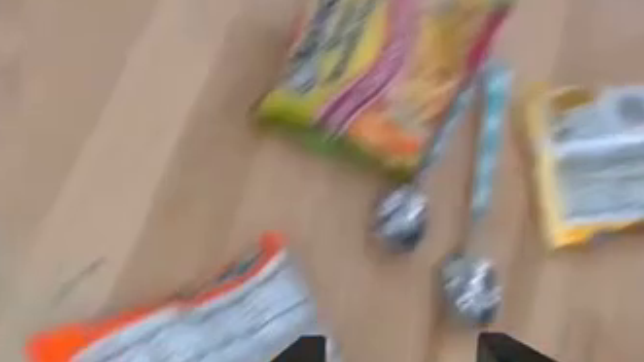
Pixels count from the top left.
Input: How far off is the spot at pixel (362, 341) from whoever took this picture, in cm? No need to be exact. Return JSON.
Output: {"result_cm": 37}
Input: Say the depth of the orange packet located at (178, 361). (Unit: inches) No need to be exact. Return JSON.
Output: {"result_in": 12}
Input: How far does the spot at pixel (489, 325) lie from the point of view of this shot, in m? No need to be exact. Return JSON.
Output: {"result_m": 0.40}
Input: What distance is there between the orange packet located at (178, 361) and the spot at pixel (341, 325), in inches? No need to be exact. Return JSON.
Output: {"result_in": 4}
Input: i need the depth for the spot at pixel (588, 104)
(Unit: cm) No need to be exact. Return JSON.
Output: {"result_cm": 45}
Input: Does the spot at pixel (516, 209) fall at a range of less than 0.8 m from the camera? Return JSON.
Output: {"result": true}
